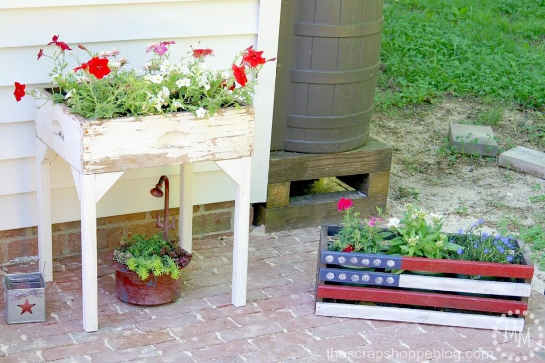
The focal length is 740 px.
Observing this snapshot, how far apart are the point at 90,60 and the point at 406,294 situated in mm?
1682

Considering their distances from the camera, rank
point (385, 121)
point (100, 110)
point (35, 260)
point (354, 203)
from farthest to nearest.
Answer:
point (385, 121), point (354, 203), point (35, 260), point (100, 110)

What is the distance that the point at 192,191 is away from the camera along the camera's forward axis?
3.93m

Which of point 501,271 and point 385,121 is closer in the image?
point 501,271

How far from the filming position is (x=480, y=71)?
6.93 m

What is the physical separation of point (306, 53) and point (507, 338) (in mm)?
1764

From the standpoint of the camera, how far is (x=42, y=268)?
3.53 metres

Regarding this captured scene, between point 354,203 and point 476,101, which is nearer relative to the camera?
point 354,203

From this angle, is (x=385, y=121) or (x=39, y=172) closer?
(x=39, y=172)

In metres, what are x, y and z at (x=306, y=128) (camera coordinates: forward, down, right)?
(4.11, -0.29, 0.19)

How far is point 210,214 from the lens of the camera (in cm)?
408

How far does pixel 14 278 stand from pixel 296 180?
1.67 meters

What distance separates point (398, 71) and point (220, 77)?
413 centimetres

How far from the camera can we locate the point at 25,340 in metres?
3.05

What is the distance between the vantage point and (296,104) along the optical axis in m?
4.05

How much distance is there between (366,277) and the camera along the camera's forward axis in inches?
129

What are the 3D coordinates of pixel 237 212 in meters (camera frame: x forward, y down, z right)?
(3.30, 0.14, -0.16)

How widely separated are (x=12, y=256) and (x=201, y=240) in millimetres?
997

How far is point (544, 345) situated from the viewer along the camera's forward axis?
320 centimetres

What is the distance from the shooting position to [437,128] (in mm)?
6027

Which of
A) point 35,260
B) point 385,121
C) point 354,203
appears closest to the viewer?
point 35,260

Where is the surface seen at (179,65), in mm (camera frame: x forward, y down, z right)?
(3418, -541, -434)

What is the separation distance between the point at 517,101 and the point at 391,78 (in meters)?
1.16
